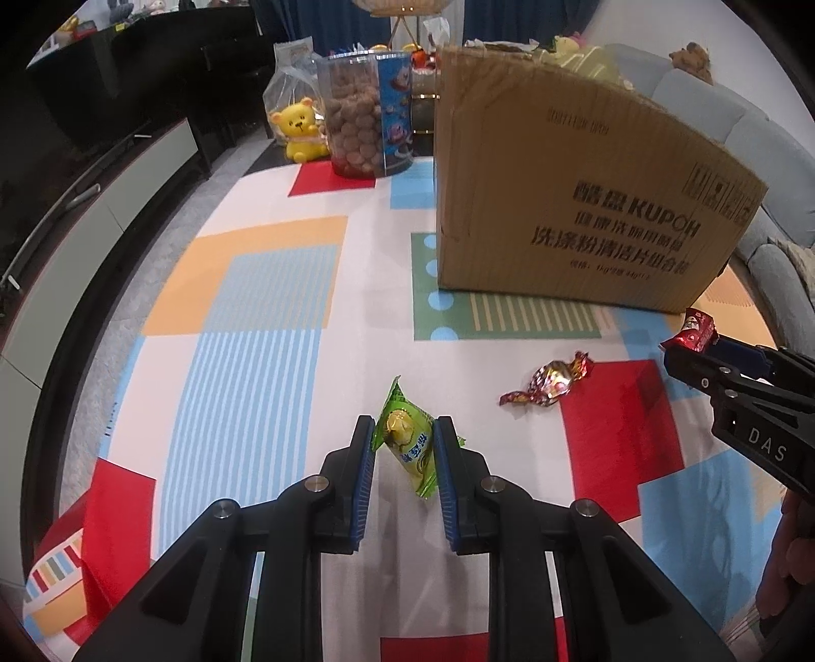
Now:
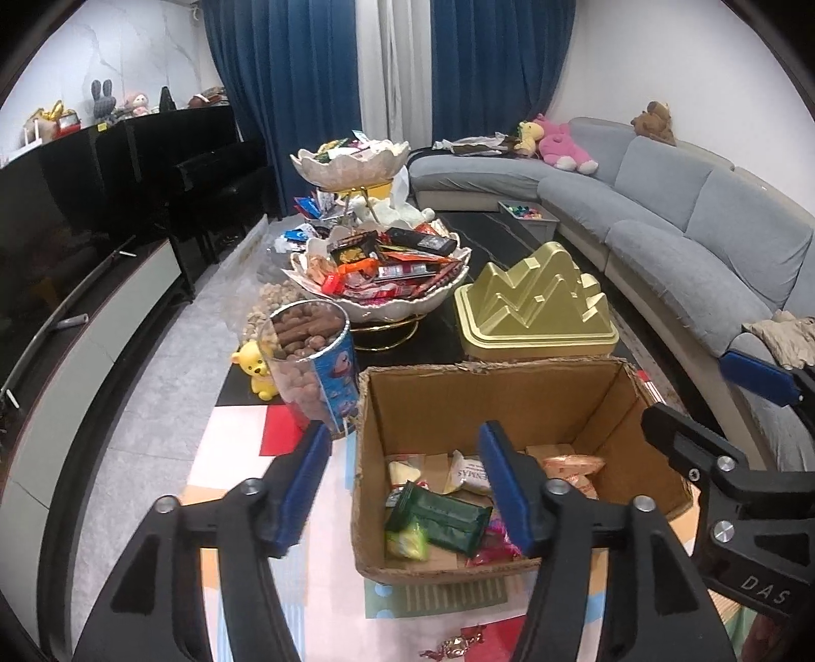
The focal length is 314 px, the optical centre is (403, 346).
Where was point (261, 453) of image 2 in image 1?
[291, 195]
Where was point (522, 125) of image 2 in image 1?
[558, 39]
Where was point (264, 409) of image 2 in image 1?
[297, 167]
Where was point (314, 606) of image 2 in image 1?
[337, 328]
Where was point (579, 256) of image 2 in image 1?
hidden
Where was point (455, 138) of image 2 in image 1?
[487, 41]
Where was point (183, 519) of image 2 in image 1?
on the gripper
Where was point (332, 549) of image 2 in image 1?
[371, 258]
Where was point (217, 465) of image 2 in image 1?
[235, 213]
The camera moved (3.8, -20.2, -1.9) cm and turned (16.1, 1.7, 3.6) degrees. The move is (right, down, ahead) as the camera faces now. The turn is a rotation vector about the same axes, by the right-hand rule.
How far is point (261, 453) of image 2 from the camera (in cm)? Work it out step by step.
Match in image 1: (291, 195)
Lens distortion: too large to triangulate
Estimated depth ≈ 34.5 cm
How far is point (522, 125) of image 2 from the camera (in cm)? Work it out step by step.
Match in image 1: (558, 39)
Lens distortion: too large to triangulate
Estimated depth ≈ 187.3 cm
